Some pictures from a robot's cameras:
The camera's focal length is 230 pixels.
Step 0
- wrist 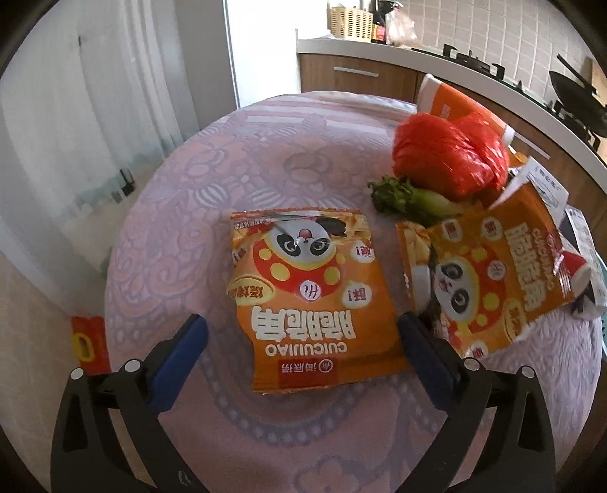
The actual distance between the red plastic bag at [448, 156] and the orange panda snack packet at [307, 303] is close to eleven centimetres.
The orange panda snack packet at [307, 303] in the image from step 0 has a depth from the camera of ten centimetres.
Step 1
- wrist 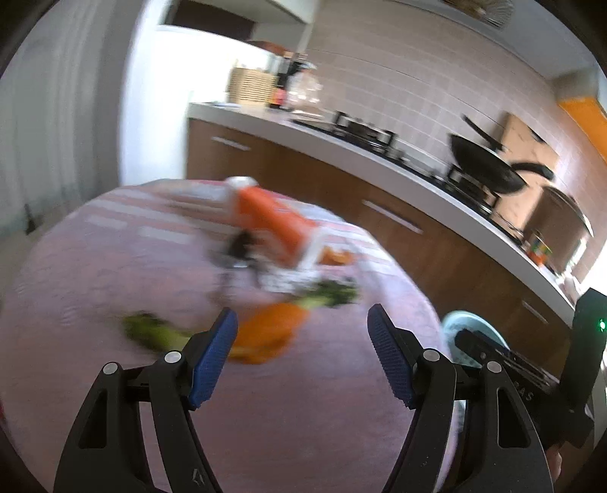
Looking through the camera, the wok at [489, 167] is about forty-four centimetres away.
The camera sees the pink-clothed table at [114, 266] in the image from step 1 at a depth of nineteen centimetres.
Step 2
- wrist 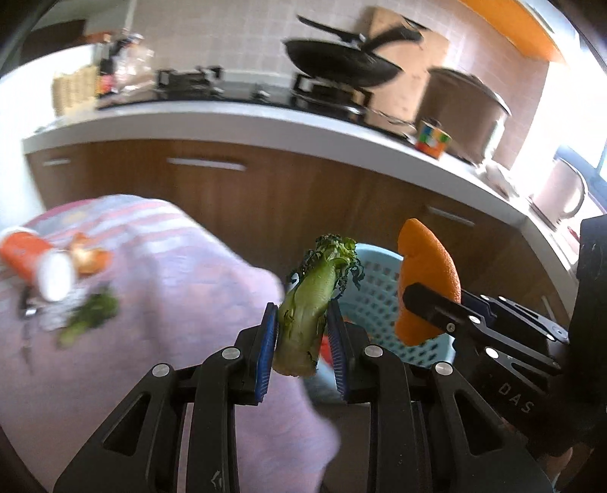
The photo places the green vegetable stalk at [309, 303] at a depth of eleven centimetres.
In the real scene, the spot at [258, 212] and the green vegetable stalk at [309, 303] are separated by thirty-six centimetres, point to point.
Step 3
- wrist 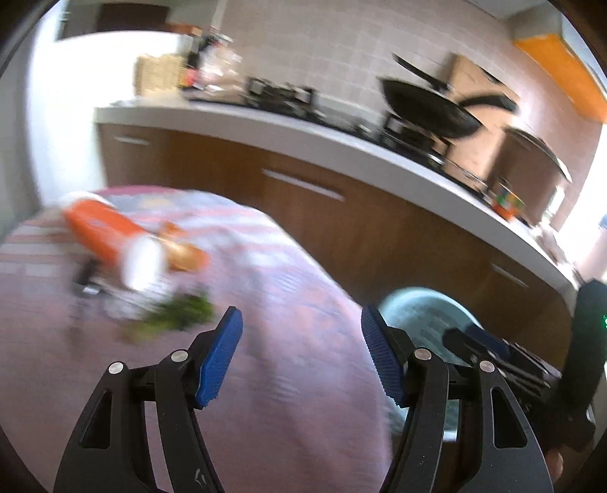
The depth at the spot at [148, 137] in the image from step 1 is fifty-two centimetres.
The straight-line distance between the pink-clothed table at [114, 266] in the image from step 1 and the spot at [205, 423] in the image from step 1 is nineteen centimetres.
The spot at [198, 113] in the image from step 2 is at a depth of twenty-nine centimetres.
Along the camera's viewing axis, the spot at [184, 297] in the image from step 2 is twenty centimetres out.
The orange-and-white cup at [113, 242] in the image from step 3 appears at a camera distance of fourteen centimetres.
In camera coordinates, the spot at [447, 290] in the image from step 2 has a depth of twelve centimetres.
